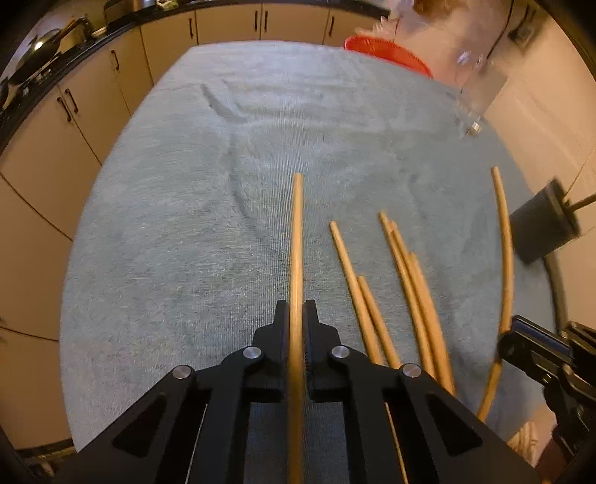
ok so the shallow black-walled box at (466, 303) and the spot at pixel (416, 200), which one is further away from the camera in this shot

No shallow black-walled box visible

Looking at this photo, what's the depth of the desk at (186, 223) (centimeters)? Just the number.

14.8

